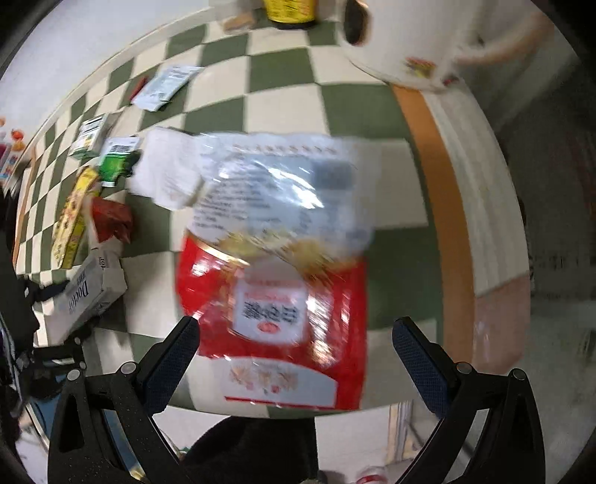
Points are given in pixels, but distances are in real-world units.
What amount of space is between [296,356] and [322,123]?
169 mm

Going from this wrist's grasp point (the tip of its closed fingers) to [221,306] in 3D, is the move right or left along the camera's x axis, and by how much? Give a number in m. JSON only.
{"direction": "left", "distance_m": 0.052}

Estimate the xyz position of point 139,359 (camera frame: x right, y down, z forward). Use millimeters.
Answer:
(-142, 96, 156)

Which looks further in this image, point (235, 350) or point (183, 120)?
point (183, 120)

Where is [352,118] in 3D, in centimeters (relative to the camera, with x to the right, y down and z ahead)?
(4.4, -10.5, 15.4)

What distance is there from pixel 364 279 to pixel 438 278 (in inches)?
2.20

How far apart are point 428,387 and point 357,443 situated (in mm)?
1245

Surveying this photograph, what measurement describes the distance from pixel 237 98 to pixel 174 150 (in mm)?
72

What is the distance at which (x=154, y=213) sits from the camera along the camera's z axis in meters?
0.163

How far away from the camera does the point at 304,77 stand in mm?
161

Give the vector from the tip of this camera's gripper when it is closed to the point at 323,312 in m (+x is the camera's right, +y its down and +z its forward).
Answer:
(0.016, 0.001, 0.015)

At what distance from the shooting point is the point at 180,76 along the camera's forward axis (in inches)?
6.97

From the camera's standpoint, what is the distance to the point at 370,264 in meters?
0.145

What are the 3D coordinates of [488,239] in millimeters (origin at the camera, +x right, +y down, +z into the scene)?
(152, -11, 135)

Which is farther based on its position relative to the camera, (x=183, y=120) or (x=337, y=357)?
(x=183, y=120)

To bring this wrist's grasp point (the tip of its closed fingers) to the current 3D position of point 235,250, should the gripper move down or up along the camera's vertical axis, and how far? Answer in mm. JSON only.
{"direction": "up", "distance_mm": 39}

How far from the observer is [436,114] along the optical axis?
0.147m

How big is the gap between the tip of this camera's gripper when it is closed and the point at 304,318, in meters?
0.016

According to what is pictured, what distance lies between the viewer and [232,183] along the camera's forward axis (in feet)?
0.508

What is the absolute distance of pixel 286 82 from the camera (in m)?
0.162

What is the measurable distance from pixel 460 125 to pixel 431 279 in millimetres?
144

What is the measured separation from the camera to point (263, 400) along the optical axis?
0.463ft

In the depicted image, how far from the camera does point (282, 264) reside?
147mm

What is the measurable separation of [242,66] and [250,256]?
193mm
